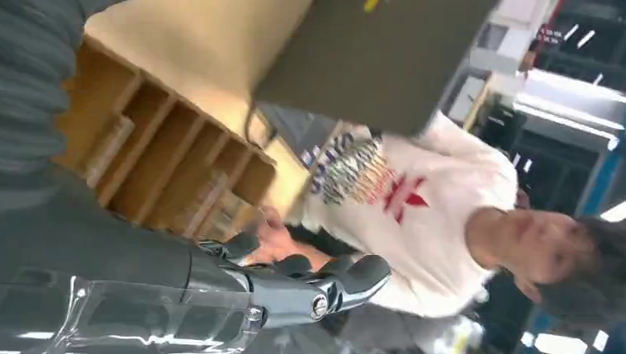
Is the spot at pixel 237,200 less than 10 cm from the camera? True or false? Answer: False
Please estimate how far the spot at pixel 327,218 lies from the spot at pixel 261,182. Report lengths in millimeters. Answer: 672
